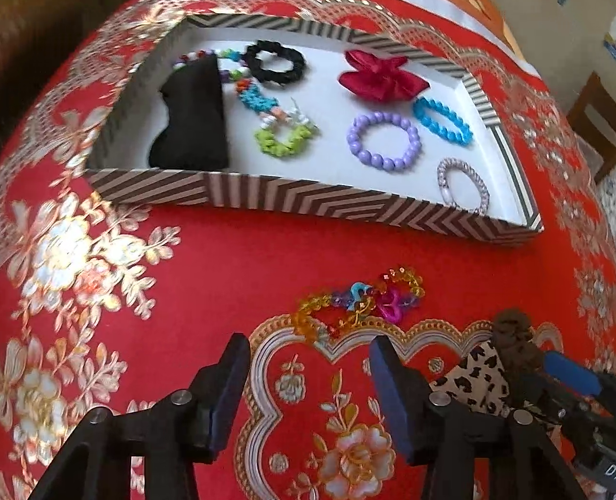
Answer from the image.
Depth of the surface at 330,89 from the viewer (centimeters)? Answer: 24.4
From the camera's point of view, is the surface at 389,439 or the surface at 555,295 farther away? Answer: surface at 555,295
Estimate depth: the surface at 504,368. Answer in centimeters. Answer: 15.1
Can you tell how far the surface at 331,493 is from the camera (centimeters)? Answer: 12.3
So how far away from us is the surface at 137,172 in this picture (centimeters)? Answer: 13.6
